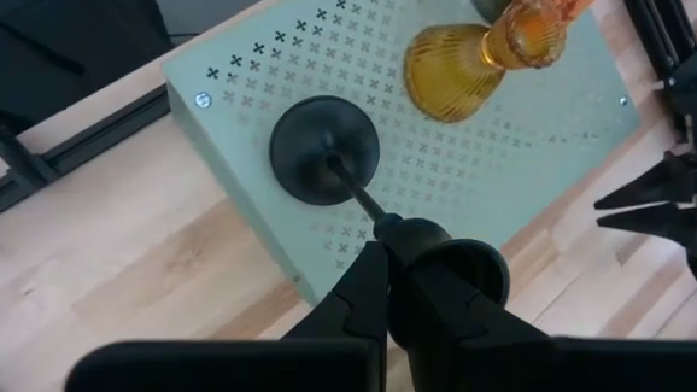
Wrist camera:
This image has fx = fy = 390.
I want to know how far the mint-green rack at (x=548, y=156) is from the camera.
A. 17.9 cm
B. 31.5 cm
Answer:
B
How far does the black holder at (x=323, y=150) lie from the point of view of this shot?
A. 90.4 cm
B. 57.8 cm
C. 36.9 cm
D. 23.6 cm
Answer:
D
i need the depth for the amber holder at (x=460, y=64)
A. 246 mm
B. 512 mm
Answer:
A
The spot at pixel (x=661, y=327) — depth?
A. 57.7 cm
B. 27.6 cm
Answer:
A
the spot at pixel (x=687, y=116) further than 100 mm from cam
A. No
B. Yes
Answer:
B
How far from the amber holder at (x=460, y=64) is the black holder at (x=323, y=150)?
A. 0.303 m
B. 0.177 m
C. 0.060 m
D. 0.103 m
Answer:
D
